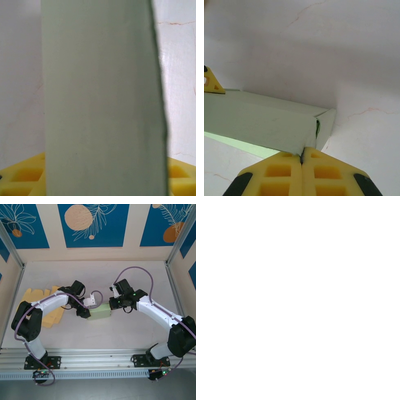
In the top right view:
Q1. Horizontally speaking, is the box at [248, 117] right of the tool tip? True or false?
A1. false

Q2. What advance is still needed to bring the fingertips level with the box at [248, 117]? Report lengths in millimeters.
A2. 17 mm

Q3. If I want the jaws centered on the box at [248, 117] vertically in the wrist view, how far up or down do I go? Report lengths in millimeters.
A3. up: 15 mm

